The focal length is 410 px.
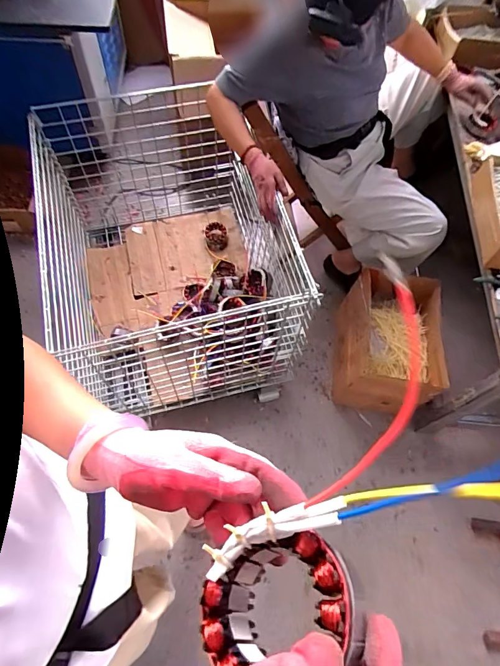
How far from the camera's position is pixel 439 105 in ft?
4.512

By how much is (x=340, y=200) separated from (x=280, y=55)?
1.444ft

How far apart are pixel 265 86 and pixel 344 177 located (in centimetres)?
36.3

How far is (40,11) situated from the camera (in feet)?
3.672

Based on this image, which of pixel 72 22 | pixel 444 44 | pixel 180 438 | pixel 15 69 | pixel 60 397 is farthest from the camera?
pixel 444 44

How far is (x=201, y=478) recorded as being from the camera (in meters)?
0.256

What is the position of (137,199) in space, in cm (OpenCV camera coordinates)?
(-43.8, -52.1, 158.7)

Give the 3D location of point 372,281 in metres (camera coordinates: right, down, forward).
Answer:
(0.427, -0.180, 1.413)

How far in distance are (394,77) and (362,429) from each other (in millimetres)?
1224

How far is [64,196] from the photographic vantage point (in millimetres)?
1356

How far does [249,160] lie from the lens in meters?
1.060

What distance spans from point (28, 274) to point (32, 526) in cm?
156.5

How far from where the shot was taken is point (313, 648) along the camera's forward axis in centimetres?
18.2

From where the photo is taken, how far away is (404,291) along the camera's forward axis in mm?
1378

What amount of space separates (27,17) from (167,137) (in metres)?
0.467

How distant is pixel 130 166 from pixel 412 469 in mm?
1378

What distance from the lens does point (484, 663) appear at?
3.566ft

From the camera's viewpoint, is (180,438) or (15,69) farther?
(15,69)

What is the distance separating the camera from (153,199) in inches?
61.54

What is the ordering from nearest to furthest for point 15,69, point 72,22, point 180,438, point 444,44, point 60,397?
point 180,438, point 60,397, point 72,22, point 15,69, point 444,44

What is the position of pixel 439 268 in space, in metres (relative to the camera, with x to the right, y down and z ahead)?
(0.821, -0.278, 1.755)

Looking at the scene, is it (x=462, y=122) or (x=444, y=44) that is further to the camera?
(x=444, y=44)

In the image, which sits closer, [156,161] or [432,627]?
[432,627]
